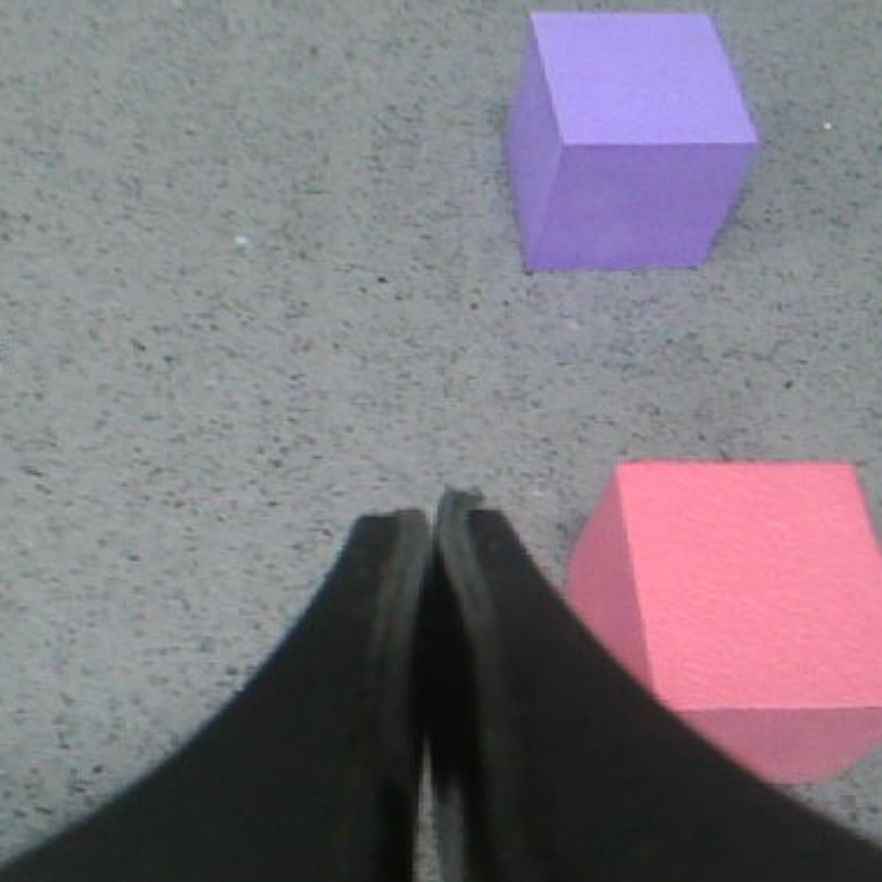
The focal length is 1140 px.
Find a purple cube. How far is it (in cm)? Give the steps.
Location: (630, 141)
Edge pixels: (631, 15), (631, 267)
Apparent size = 267 - 15 = 252 px
Physical size ~ 8.2 cm
Depth = focal length * physical size / apparent size = 1140 * 8.2 / 252 = 37.1 cm
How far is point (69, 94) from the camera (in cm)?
41.3
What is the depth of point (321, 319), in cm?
36.4
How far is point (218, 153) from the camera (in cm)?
40.3
